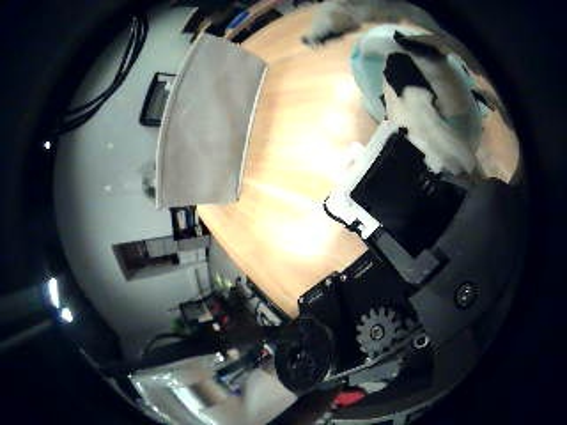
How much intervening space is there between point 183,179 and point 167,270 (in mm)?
3429

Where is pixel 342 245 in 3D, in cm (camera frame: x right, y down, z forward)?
(6.8, 4.1, 14.3)

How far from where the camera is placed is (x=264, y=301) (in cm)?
38.1

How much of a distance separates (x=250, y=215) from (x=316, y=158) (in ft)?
0.53

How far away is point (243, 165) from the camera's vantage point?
0.836 ft

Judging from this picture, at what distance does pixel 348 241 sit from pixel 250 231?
7.30 inches

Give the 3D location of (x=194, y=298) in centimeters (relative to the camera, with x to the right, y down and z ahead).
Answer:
(-229.9, 229.3, 260.5)

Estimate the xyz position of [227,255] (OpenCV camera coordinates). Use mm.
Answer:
(-979, 819, 2170)

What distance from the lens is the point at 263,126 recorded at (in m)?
0.21

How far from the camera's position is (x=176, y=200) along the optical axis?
18.5 cm

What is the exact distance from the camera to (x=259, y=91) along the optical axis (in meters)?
0.21

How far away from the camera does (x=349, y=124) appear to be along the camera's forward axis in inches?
4.80

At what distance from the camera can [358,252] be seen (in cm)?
13.0

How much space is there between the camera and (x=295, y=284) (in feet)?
0.64

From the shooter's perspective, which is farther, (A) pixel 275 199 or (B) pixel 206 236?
(B) pixel 206 236

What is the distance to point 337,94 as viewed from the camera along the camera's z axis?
123 millimetres

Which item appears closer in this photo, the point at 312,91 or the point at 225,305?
the point at 312,91

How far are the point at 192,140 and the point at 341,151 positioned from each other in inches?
8.40

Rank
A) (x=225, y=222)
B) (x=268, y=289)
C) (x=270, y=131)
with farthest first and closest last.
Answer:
1. (x=225, y=222)
2. (x=268, y=289)
3. (x=270, y=131)

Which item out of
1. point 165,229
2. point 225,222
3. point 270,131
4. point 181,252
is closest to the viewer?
point 270,131

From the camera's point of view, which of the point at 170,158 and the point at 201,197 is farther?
the point at 201,197

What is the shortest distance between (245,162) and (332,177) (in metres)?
0.18

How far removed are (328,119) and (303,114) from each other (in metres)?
0.04
